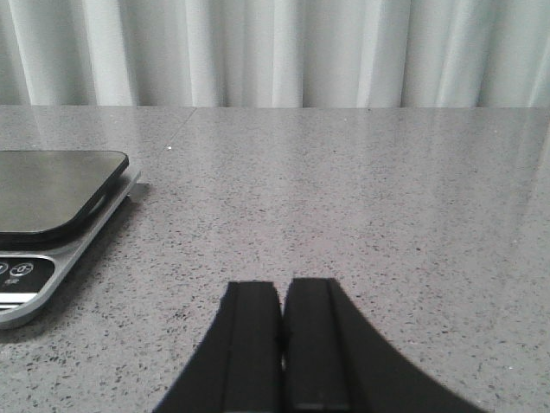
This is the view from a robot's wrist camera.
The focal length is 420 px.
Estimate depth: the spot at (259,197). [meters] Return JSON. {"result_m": 0.385}
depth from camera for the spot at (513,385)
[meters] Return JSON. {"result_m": 0.205}
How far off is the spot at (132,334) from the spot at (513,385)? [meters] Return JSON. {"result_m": 0.192}
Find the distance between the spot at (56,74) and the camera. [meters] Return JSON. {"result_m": 0.687}
